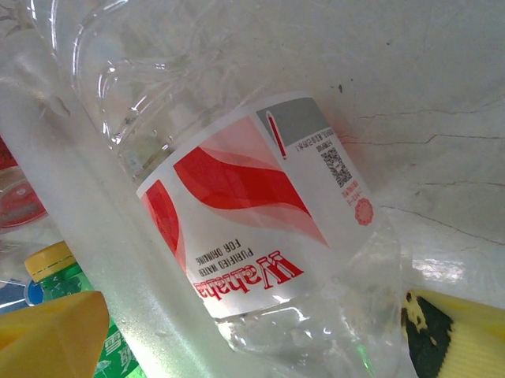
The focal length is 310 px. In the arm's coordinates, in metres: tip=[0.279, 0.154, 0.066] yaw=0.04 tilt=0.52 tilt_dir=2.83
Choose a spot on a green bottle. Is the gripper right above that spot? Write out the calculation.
Green bottle: at (53, 267)
Where the gripper would land: (253, 306)
Offset right in the picture ≈ -0.159 m
Offset up in the picture ≈ -0.041 m, after correcting for the viewing angle (in raw pixels, the point is above the landing spot)
Picture right, in the arm's axes = (cos(yaw), sin(yaw)) = (cos(0.04), sin(0.04)) = (0.999, 0.040)
Picture up, in the arm's axes = (-sin(yaw), cos(yaw)) = (-0.040, 0.999)
Move = offset right * picture right + offset up * picture up = -0.159 * (0.999, 0.040) + (-0.041) * (-0.040, 0.999) = (-0.157, -0.047) m
Target = tip + move = (0.279, 0.154) + (-0.157, -0.047) = (0.122, 0.107) m
Distance to move = sqrt((-0.157)^2 + (-0.047)^2) = 0.164 m
Lined up (within 0.02 m)? 0.164 >= 0.02, so no
